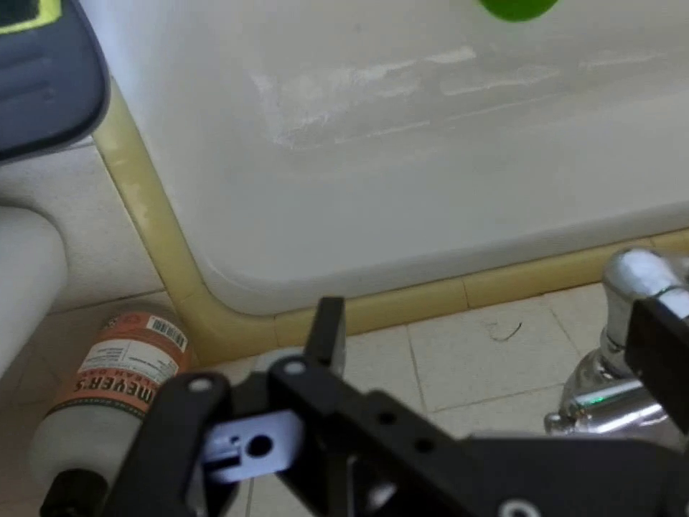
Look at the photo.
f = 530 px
(1) Distance of the orange-labelled bottle at column 125, row 365 from the lens? Roughly is fine.
Solution: ~13 inches
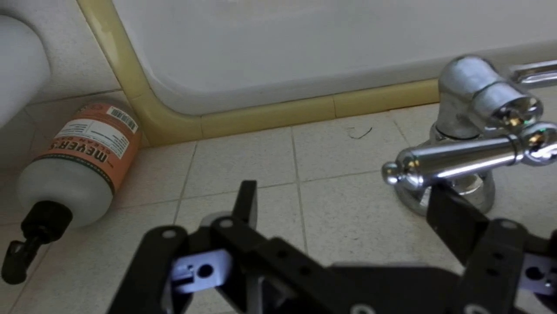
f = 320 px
(2) Distance of the chrome lever handle at column 468, row 158 from the lens? Roughly is fine.
Solution: ~6 inches
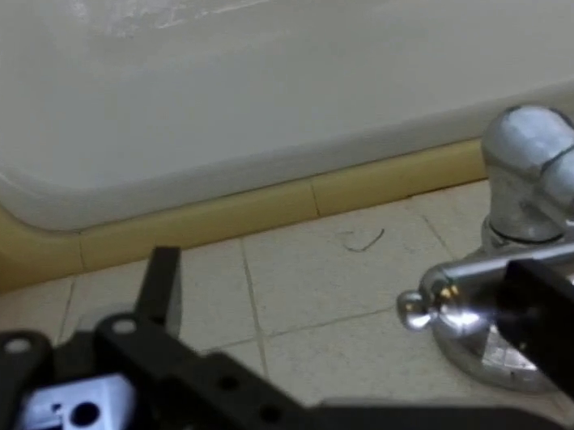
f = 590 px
(3) Distance of the surface at column 141, row 310 from the lens? Roughly is fine.
Solution: ~5 inches
